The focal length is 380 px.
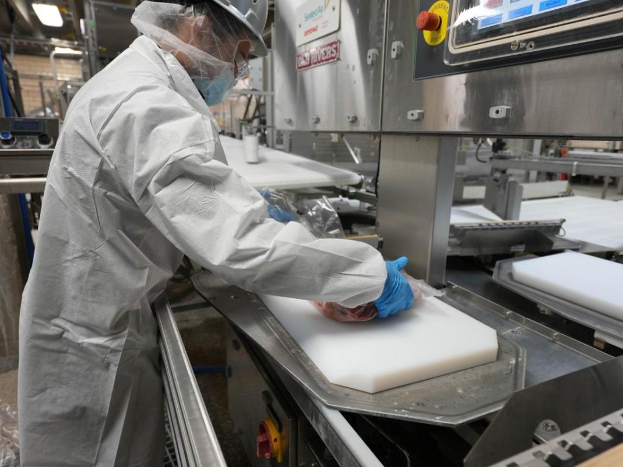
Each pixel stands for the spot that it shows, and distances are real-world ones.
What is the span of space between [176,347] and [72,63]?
8977 millimetres

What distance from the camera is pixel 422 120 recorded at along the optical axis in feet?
3.12

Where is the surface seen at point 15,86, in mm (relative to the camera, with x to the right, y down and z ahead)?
(-1915, -952, 2498)

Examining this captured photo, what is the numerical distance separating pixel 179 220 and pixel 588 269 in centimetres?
105

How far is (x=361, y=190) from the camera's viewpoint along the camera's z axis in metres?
1.85

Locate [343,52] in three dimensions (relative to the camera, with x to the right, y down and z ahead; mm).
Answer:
(106, -598, 1254)

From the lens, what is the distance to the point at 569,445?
42 cm

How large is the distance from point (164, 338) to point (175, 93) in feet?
1.80

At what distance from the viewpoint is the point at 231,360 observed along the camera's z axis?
1415 mm

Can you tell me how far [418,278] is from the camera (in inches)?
44.9

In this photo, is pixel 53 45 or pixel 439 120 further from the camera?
pixel 53 45

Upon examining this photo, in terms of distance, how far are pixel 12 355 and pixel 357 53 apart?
235 centimetres

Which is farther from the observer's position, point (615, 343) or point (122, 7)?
point (122, 7)

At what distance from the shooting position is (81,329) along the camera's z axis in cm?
93

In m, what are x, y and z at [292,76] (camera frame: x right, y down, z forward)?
(-0.08, -0.67, 1.62)

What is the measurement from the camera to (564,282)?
0.94 metres

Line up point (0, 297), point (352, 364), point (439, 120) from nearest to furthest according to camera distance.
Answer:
point (352, 364) < point (439, 120) < point (0, 297)

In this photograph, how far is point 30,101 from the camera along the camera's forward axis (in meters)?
7.71

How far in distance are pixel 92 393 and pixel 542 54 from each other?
1.25 metres

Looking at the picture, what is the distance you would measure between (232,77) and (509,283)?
97cm

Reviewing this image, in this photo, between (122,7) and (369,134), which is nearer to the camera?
(369,134)

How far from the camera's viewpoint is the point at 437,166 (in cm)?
104

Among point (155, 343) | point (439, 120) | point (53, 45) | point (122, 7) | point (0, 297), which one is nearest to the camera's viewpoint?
point (439, 120)
